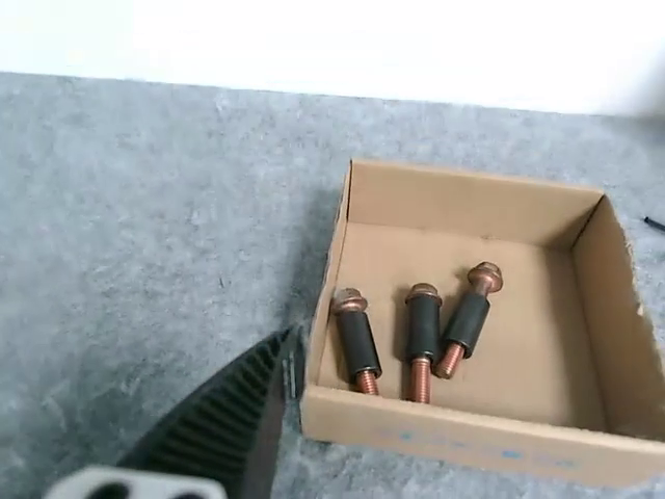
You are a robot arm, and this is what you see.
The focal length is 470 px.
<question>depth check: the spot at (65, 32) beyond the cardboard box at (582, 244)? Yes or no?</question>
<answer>Yes</answer>
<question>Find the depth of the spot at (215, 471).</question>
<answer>About 3.1 inches</answer>
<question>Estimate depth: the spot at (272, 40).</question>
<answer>About 15.0 inches</answer>
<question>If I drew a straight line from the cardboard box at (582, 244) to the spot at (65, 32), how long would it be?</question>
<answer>About 16.9 inches</answer>
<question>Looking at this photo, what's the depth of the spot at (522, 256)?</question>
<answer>About 11.8 inches</answer>
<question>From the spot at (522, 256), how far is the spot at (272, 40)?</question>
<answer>About 10.2 inches</answer>
